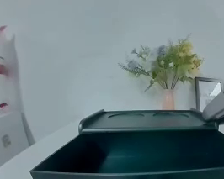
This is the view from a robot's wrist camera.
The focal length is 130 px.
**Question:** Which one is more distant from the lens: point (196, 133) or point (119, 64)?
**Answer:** point (119, 64)

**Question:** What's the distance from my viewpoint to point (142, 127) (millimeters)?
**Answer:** 179

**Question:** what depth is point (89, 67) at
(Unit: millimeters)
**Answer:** 671

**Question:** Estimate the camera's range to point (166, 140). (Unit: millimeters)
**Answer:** 182

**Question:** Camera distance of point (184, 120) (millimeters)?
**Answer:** 197

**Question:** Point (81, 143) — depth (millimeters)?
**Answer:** 209

